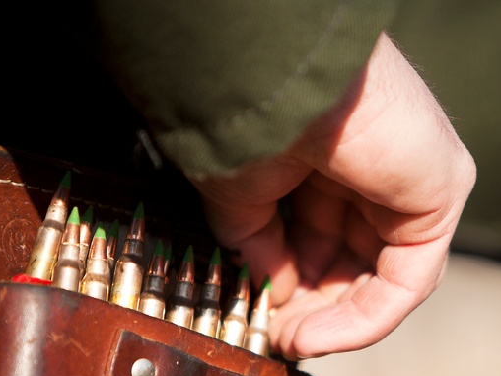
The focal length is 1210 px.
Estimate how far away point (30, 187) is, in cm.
43.6
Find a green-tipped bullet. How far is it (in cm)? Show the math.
Pixel: (50, 234)
Endpoints: (37, 278), (69, 172)
Size in the image = sqrt((69 - 37)**2 + (278 - 172)**2) = 111 px
Actual size ~ 3.9 cm
Distance from the camera = focal length * actual size / size in the image = 1210 * 3.9 / 111 = 42.5 cm
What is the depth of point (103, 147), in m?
0.475
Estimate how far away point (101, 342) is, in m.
0.412
